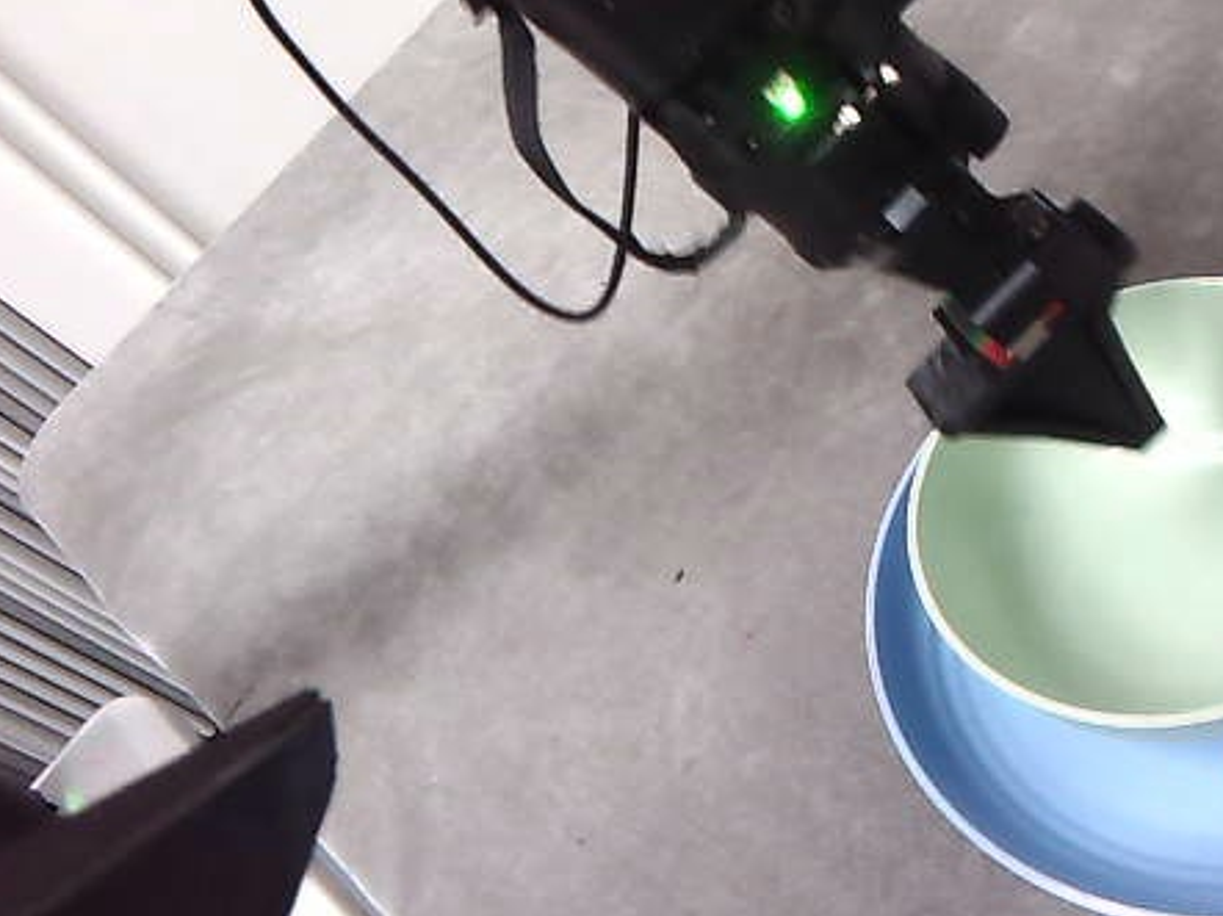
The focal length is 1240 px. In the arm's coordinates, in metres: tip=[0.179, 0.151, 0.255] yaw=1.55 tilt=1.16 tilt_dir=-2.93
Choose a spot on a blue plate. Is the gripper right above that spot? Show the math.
Blue plate: at (1135, 826)
Spot straight below the gripper: below the picture
Offset right in the picture: about -0.015 m
Offset up in the picture: about 0.084 m
Picture right, in the arm's axes = (cos(yaw), sin(yaw)) = (cos(1.55), sin(1.55)) = (0.021, 1.000)
Picture up, in the arm's axes = (-sin(yaw), cos(yaw)) = (-1.000, 0.021)
Move = offset right * picture right + offset up * picture up = -0.015 * (0.021, 1.000) + 0.084 * (-1.000, 0.021) = (-0.084, -0.013) m
Goal = tip + move = (0.179, 0.151) + (-0.084, -0.013) = (0.095, 0.138) m
Distance to move = sqrt((-0.084)^2 + (-0.013)^2) = 0.085 m
Lined up (within 0.02 m)? 0.085 >= 0.02, so no
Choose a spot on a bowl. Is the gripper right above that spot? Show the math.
Bowl: at (1160, 582)
Spot straight below the gripper: below the picture
Offset right in the picture: about 0.007 m
Offset up in the picture: about 0.151 m
Picture right, in the arm's axes = (cos(yaw), sin(yaw)) = (cos(1.55), sin(1.55)) = (0.021, 1.000)
Picture up, in the arm's axes = (-sin(yaw), cos(yaw)) = (-1.000, 0.021)
Move = offset right * picture right + offset up * picture up = 0.007 * (0.021, 1.000) + 0.151 * (-1.000, 0.021) = (-0.151, 0.010) m
Goal = tip + move = (0.179, 0.151) + (-0.151, 0.010) = (0.028, 0.161) m
Distance to move = sqrt((-0.151)^2 + 0.010^2) = 0.151 m
Lined up (within 0.02 m)? 0.151 >= 0.02, so no
